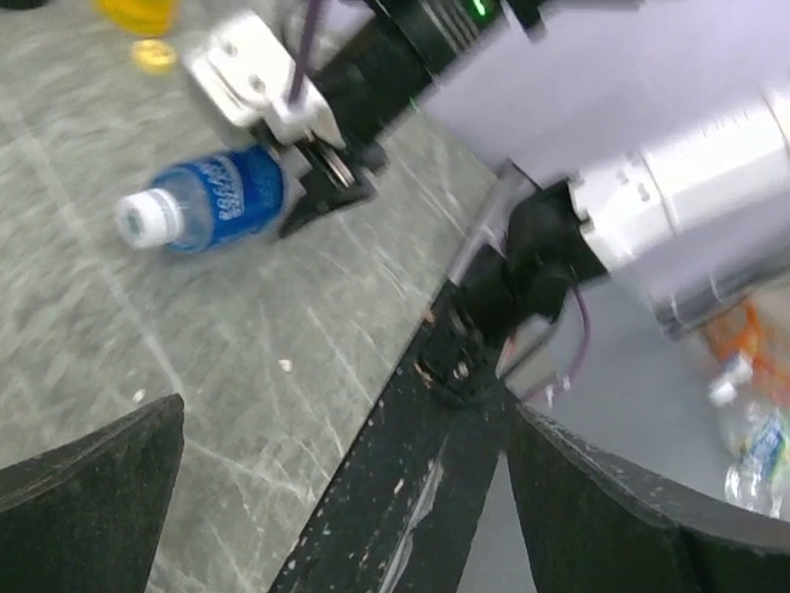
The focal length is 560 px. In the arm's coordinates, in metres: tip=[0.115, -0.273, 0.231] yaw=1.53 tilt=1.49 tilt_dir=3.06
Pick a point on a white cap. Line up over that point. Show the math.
White cap: at (150, 222)
Going straight down, the gripper lands at: (155, 569)
Gap right in the picture ≈ -0.058 m
Gap up in the picture ≈ 0.154 m
Picture right, in the arm's axes = (cos(yaw), sin(yaw)) = (cos(1.53), sin(1.53)) = (0.041, 0.999)
Picture up, in the arm's axes = (-sin(yaw), cos(yaw)) = (-0.999, 0.041)
Move = gap right × picture right + gap up × picture up = -0.058 × (0.041, 0.999) + 0.154 × (-0.999, 0.041) = (-0.156, -0.052) m
Goal = tip + move = (0.115, -0.273) + (-0.156, -0.052) = (-0.041, -0.325) m
Distance to move = √((-0.156)² + (-0.052)²) = 0.164 m
Lined up already (within 0.02 m)? 0.164 ≥ 0.02, so no
